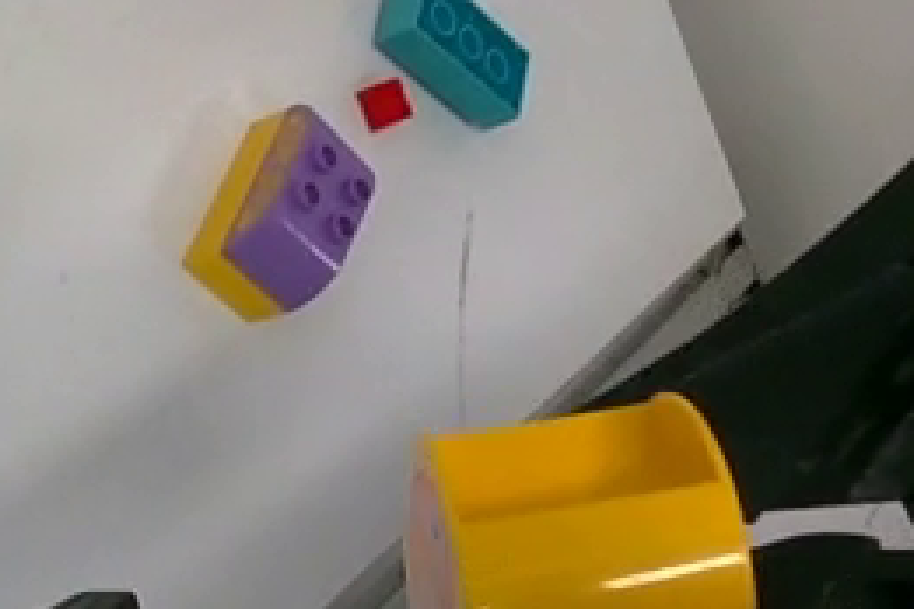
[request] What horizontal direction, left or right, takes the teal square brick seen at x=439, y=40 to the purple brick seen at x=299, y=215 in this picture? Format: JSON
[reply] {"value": "left"}
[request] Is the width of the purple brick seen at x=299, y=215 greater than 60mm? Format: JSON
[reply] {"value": false}
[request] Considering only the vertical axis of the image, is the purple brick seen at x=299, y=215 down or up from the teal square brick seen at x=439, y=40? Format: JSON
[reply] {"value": "down"}
